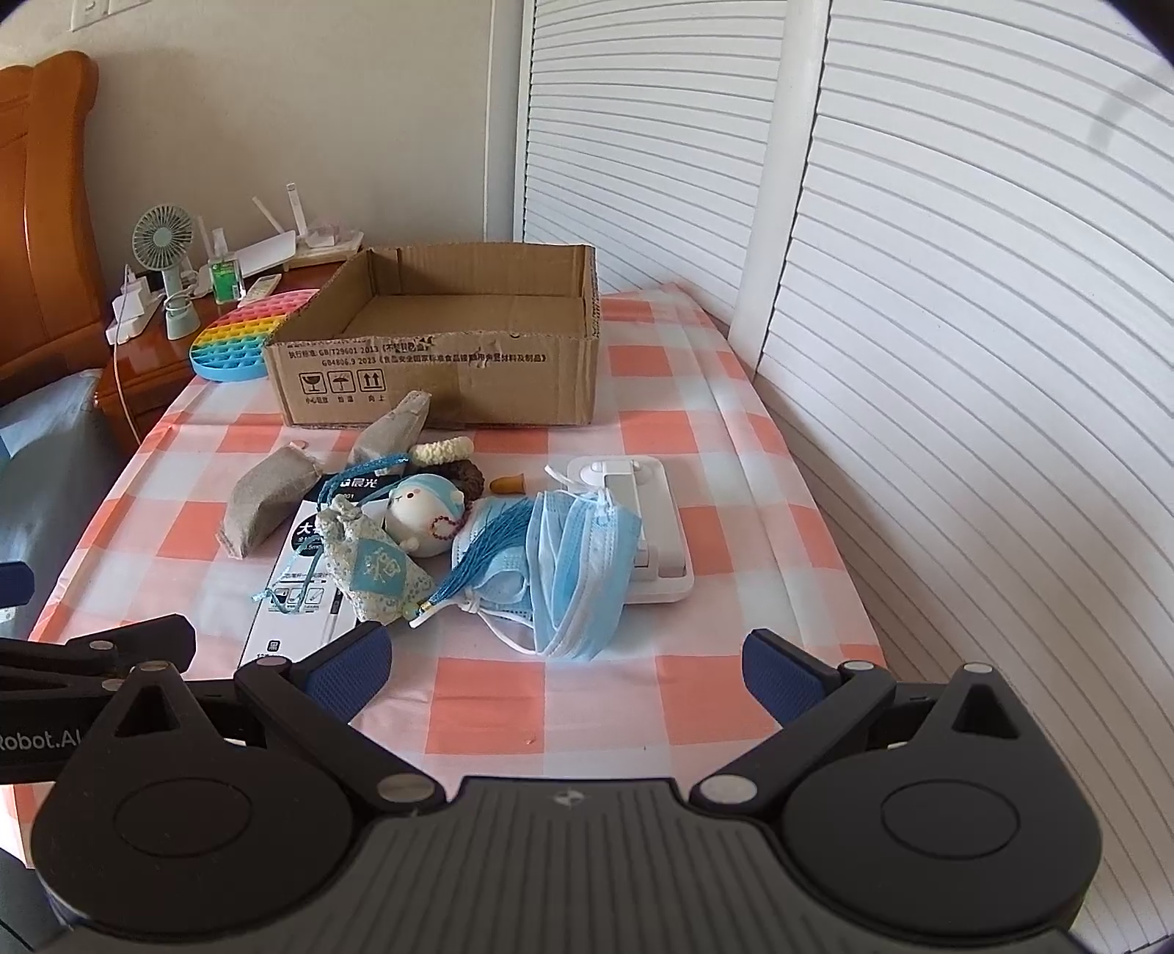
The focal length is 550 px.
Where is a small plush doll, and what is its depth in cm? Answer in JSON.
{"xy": [425, 508], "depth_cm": 29.4}
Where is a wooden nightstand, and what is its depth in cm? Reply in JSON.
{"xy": [152, 365], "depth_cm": 60.5}
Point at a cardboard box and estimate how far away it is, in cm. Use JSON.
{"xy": [486, 339], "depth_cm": 36.0}
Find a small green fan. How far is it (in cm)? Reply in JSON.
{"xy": [161, 240], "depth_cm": 57.1}
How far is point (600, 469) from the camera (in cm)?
35.2
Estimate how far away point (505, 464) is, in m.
0.39
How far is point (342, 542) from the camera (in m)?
0.27
